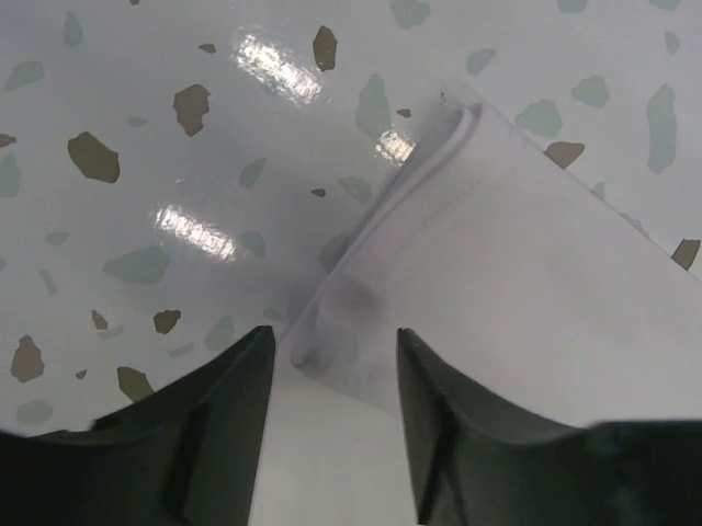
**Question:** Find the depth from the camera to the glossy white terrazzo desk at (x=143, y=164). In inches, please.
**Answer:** 5.9 in.

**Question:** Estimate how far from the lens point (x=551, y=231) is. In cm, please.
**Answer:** 17.0 cm.

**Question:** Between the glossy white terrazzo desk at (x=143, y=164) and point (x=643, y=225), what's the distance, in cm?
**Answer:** 19.5 cm.

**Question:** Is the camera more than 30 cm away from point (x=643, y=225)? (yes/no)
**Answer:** No.

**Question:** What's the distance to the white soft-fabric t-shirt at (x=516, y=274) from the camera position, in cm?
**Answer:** 17.4 cm.

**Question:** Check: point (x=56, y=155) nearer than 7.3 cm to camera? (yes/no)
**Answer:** No.

